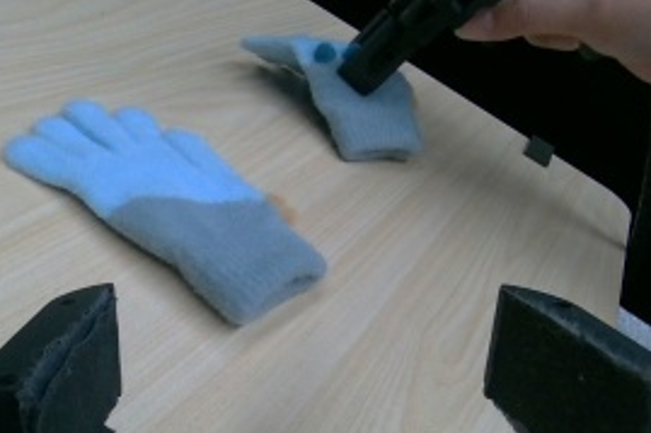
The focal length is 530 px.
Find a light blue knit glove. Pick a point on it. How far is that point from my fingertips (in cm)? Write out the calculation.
Where the fingertips would meet: at (304, 318), depth ≈ 11.4 cm
Light blue knit glove: at (158, 185), depth ≈ 21.4 cm
Ahead = object depth − fingertip depth = 21.4 − 11.4 = 10.0 cm
Right of the fingertips ≈ -5.1 cm
Down from the fingertips ≈ -4.8 cm
Straight-line distance = √(ahead² + right² + down²) = √(10.0² + (-5.1)² + (-4.8)²) = 12.2 cm
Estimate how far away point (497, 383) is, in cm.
9.5
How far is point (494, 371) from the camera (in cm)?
9.6
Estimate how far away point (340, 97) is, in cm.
30.4
